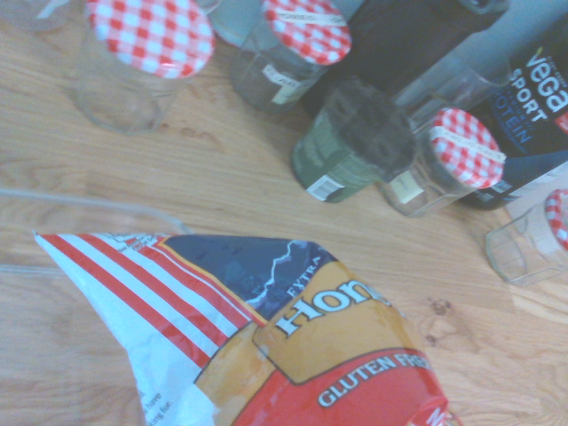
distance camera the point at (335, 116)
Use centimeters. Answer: 44.0 centimeters.
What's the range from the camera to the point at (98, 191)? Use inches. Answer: 15.3 inches.
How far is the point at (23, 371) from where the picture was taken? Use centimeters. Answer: 31.5 centimeters.
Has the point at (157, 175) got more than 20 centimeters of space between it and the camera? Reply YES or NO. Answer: YES.
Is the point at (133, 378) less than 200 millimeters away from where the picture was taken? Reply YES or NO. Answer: NO.
